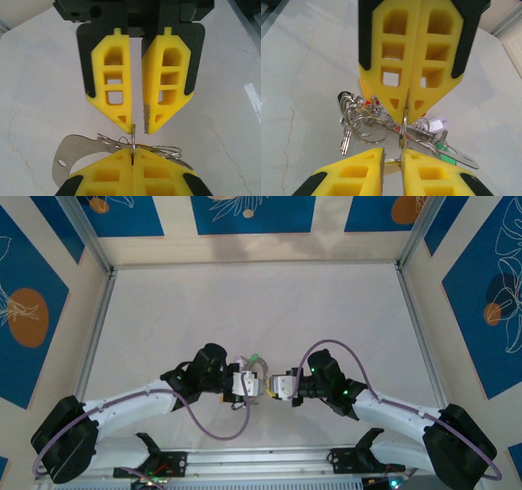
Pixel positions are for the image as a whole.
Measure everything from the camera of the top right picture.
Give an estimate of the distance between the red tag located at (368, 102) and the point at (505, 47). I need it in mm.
Close to 732 millimeters.
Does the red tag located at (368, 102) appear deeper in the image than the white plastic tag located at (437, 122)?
No
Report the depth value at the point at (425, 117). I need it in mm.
Looks like 265 millimeters.
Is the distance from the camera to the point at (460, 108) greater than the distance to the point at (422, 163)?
Yes
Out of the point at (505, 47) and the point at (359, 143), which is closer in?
It looks like the point at (359, 143) is nearer.
